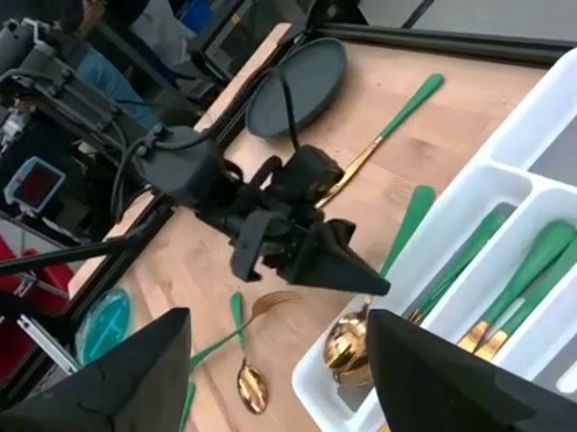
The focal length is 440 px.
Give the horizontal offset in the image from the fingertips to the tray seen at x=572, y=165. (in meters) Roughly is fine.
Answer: Right 0.27 meters
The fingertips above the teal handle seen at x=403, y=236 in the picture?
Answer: No
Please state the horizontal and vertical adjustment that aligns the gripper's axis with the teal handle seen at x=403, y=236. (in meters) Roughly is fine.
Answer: Right 0.14 meters, then down 0.08 meters
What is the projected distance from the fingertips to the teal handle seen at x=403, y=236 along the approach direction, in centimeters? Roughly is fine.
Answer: Approx. 30 centimeters
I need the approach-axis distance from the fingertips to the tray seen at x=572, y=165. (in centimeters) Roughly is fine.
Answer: Approx. 27 centimeters
